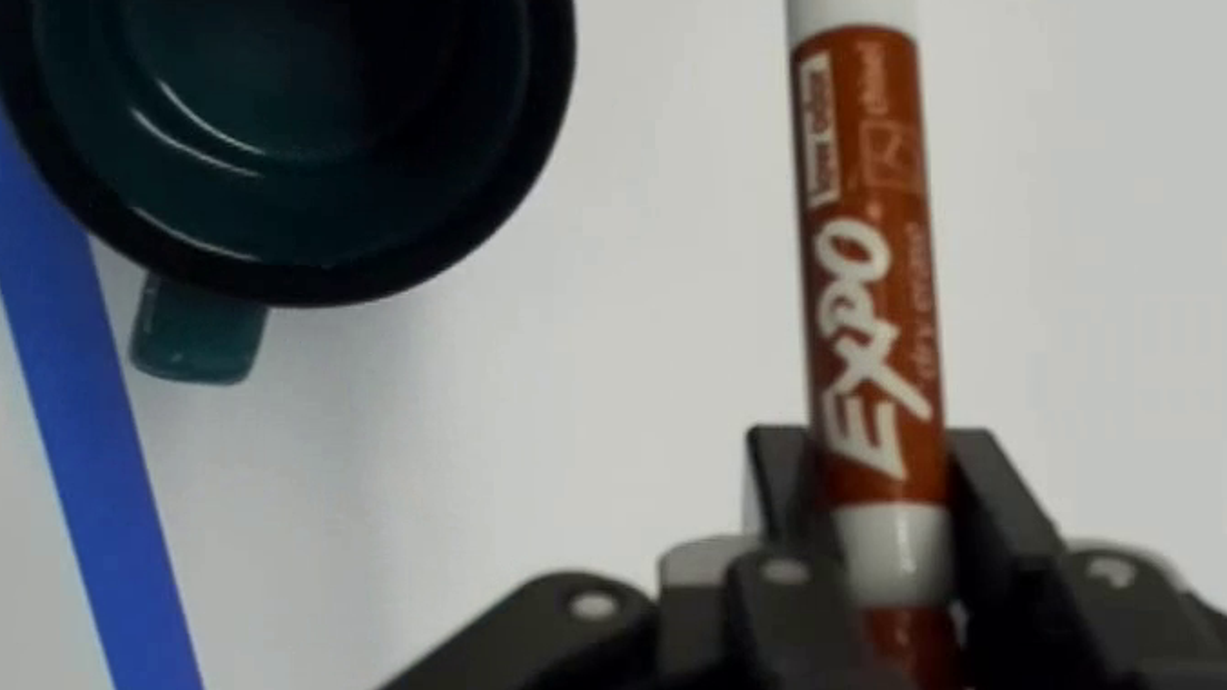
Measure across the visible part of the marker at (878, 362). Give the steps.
Real size ~ 1.5 cm
Edges: (809, 368), (939, 357)
Apparent size = sqrt((939 - 809)**2 + (368 - 357)**2) = 130 px
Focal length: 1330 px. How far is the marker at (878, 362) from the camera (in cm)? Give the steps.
Distance from the camera = focal length * real size / apparent size = 1330 * 1.5 / 130 = 15.3 cm
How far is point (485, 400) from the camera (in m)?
0.372
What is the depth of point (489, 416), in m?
0.374
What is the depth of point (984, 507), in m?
0.145
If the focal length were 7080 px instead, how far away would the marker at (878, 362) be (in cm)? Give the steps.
Distance from the camera = focal length * real size / apparent size = 7080 * 1.5 / 130 = 81.7 cm
